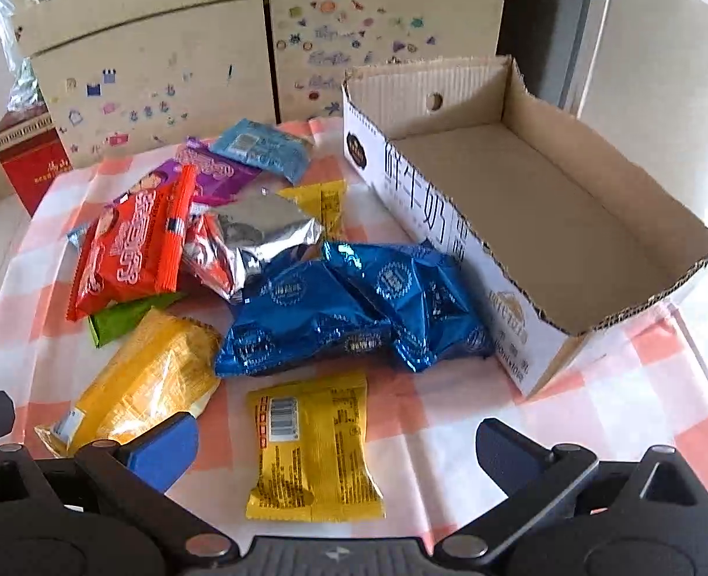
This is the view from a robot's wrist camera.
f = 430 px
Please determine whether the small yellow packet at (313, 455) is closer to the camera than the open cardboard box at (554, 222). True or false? true
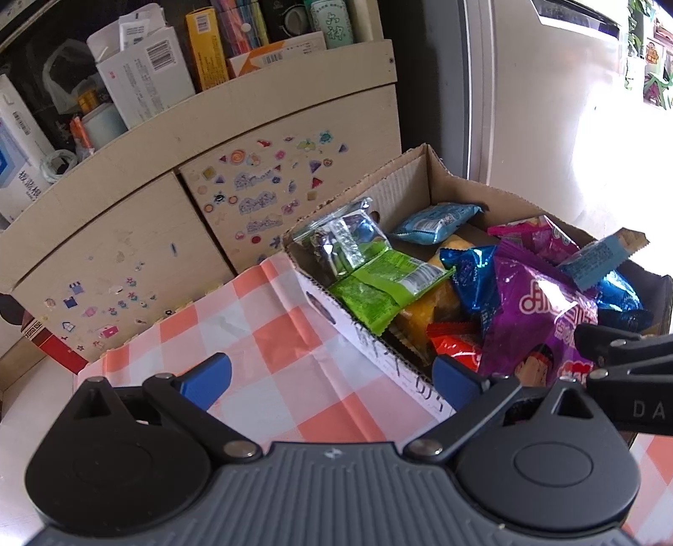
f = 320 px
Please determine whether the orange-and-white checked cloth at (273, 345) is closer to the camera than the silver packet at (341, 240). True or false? false
